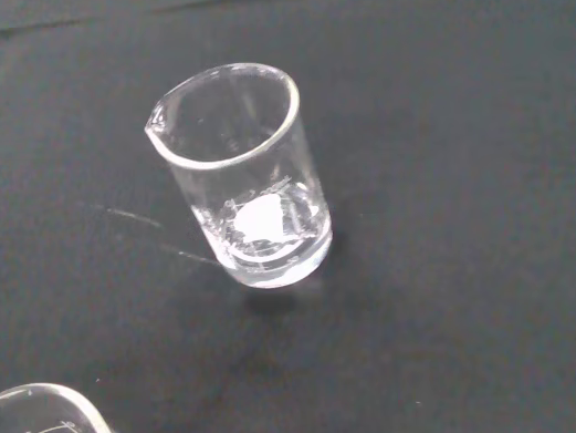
**Which one is more in the foreground, the surface at (67, 224) or the surface at (74, 114)?**
It looks like the surface at (67, 224) is nearer.

**Camera-to-surface at (170, 274) range?**
It's about 14.8 inches away.

**What's nearer the camera in this picture, the surface at (398, 266) or the surface at (414, 17)?**
The surface at (398, 266) is in front.

**what is distance between the surface at (74, 114) and the surface at (286, 53)**
Straight line: 6.2 inches.

